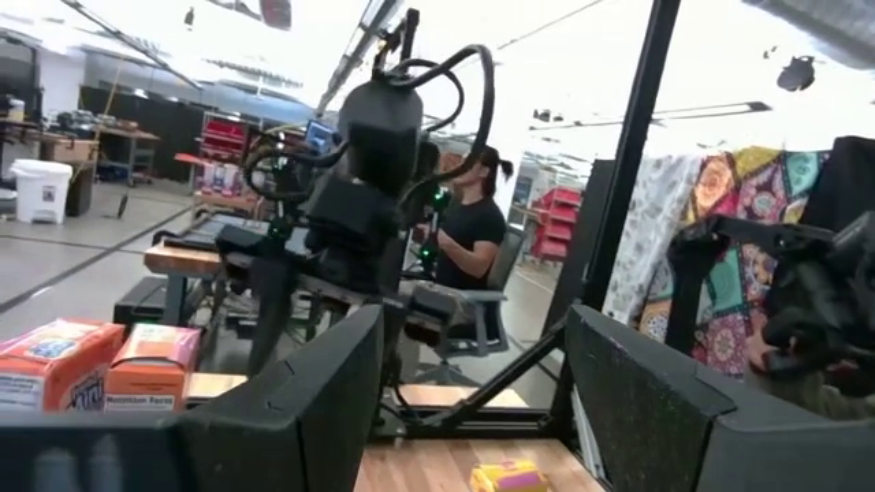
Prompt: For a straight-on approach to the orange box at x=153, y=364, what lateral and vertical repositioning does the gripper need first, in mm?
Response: left: 185, down: 101

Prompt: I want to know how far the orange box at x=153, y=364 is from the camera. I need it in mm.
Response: 266

